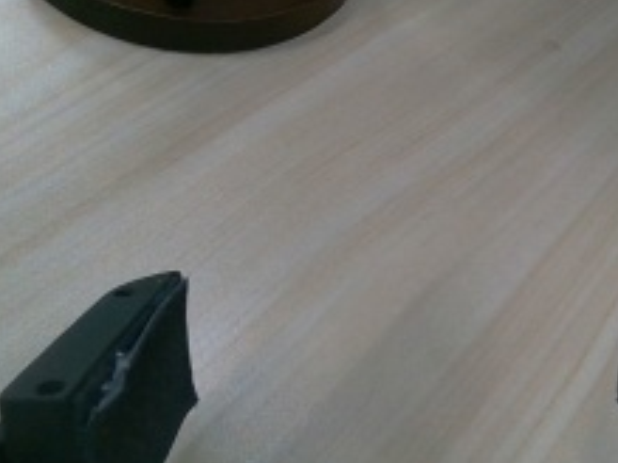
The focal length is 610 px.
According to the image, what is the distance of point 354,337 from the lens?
0.135 metres

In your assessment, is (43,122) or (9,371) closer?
(9,371)

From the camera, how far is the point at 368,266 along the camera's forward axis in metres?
0.146

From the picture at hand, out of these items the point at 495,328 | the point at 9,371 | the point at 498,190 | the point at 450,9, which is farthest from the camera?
the point at 450,9

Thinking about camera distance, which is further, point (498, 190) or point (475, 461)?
point (498, 190)

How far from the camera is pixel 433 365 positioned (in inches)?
5.30

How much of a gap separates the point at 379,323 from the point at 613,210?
0.082 m

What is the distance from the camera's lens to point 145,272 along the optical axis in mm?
136

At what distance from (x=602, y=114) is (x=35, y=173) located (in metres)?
0.166

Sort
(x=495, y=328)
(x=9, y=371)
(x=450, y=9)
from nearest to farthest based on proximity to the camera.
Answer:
(x=9, y=371), (x=495, y=328), (x=450, y=9)

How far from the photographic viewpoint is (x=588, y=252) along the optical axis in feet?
0.525

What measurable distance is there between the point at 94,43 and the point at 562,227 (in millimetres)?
136

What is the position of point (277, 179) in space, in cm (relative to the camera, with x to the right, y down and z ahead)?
(-0.7, -1.3, 15.6)

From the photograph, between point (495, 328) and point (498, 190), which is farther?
point (498, 190)

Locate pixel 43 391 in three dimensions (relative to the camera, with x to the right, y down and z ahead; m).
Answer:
(-0.028, 0.017, 0.065)

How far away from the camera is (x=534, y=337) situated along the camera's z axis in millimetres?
143

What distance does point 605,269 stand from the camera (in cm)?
15.8

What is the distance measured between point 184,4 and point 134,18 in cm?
1.4

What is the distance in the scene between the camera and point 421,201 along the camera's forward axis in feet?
0.526

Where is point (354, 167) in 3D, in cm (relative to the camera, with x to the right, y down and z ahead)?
(1.2, -1.6, 16.2)

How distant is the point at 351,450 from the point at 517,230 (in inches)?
2.99

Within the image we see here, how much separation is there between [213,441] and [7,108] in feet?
0.316

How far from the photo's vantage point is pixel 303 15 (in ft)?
0.597
